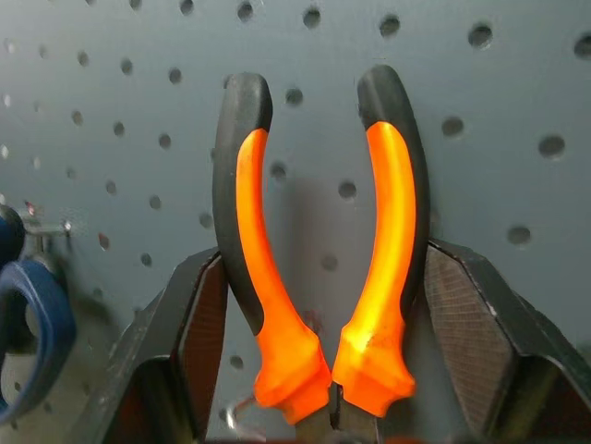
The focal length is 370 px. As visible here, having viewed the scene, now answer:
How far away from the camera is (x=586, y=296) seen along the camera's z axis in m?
0.093

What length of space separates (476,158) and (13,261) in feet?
0.592

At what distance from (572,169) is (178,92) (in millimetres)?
127

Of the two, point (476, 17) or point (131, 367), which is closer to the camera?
point (131, 367)

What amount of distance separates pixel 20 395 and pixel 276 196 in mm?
135

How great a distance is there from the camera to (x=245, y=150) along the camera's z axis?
0.285 feet

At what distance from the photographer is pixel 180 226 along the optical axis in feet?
0.456

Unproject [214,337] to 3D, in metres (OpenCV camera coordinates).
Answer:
(-0.018, 0.027, 0.084)

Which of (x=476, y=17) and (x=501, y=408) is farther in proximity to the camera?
(x=476, y=17)

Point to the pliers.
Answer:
(389, 236)

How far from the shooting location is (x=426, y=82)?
0.103 m

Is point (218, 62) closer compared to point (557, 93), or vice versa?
point (557, 93)

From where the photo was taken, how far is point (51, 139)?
0.165 metres

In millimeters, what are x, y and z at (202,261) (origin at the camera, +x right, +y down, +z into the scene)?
(-21, 9, 86)

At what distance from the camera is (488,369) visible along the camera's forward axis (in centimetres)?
6.7

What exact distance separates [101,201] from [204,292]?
0.102m

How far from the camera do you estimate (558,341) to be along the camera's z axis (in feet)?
0.204

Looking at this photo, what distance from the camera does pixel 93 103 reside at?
0.153 metres
